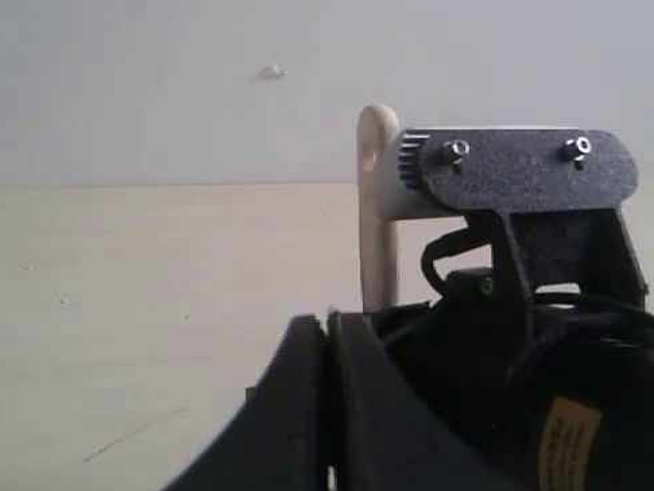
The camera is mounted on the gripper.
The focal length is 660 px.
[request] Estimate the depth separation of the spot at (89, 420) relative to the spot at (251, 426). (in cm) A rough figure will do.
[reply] It's 31 cm deeper.
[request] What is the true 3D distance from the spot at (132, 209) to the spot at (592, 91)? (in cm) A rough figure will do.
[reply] My estimate is 52 cm.
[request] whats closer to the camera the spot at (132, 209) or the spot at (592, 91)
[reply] Closer: the spot at (132, 209)
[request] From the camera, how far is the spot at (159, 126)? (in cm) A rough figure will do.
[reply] I'd estimate 66 cm.
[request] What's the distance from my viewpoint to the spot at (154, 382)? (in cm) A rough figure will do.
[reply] The camera is 43 cm from the spot at (154, 382).
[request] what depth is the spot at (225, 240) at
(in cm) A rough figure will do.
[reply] The camera is 60 cm from the spot at (225, 240).
